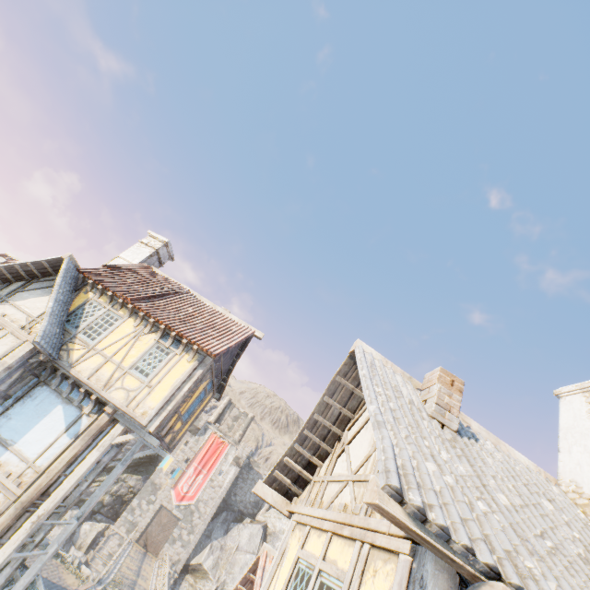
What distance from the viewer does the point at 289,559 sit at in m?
5.09

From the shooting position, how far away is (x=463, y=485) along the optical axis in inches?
135

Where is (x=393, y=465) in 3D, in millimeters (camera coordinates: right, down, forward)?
(927, 1606, 2785)

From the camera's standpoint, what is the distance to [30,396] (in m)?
9.73

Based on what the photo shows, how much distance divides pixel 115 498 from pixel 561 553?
4548 centimetres

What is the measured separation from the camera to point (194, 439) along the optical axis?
1580 inches

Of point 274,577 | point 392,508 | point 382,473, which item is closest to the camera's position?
point 392,508

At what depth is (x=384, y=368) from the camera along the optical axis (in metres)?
5.99

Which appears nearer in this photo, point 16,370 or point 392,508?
point 392,508

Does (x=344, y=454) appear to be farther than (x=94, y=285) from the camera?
No

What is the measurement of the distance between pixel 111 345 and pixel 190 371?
303 centimetres

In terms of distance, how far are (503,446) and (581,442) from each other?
5.68ft

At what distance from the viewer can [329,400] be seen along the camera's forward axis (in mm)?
6211

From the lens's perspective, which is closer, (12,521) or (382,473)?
(382,473)

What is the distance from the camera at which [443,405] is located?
5.23 meters

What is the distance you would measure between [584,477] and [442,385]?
351cm

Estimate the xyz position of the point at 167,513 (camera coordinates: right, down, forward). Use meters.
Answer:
(-15.35, 26.21, 35.47)

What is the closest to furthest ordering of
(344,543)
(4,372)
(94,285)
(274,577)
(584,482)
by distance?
1. (344,543)
2. (274,577)
3. (584,482)
4. (4,372)
5. (94,285)

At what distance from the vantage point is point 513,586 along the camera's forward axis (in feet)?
7.93

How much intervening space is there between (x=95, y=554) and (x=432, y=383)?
43.9 m

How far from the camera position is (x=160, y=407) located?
31.8 ft

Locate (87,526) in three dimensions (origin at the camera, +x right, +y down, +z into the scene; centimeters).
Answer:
(-2325, 2594, 3300)

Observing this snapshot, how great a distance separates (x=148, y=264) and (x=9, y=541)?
446 inches
